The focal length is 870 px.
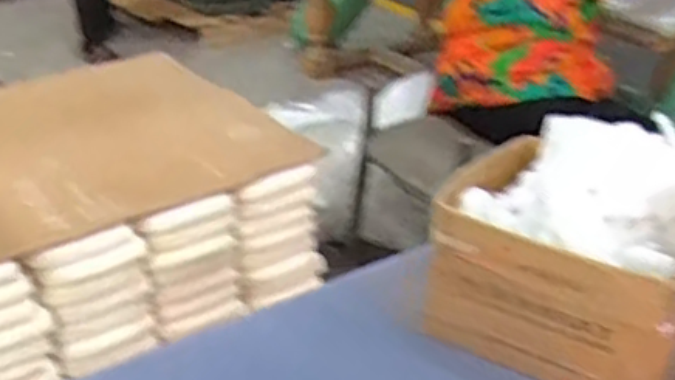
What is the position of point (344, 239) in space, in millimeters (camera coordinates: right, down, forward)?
(22, 159, 2776)

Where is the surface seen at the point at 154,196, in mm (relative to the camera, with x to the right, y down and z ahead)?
(-406, 15, 1928)

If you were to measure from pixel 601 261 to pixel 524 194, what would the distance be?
0.522 ft

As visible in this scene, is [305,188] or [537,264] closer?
[537,264]

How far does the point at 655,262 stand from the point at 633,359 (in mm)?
111

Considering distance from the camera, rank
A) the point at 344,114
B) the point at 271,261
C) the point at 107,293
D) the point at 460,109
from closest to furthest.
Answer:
the point at 107,293, the point at 271,261, the point at 460,109, the point at 344,114

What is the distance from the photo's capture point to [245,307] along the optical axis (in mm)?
2105

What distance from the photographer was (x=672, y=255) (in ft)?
3.256

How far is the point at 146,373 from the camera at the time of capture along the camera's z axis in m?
1.006

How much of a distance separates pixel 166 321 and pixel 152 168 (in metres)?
0.350

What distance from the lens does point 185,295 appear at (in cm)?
198.1

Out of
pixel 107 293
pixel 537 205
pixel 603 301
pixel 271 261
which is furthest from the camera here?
pixel 271 261

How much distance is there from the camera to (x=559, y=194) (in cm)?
103.7

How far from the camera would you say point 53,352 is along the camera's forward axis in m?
1.815

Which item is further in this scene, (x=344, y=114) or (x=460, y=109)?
(x=344, y=114)

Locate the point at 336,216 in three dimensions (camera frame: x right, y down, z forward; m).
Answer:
(-0.003, 0.084, 2.728)

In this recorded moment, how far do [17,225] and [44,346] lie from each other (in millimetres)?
270

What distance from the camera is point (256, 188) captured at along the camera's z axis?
6.411ft

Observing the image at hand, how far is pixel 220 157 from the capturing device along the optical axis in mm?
2016

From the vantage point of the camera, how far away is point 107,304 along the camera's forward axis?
6.168ft

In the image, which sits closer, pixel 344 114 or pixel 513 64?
pixel 513 64

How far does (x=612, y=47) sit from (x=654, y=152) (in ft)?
5.117

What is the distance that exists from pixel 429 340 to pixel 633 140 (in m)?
0.334
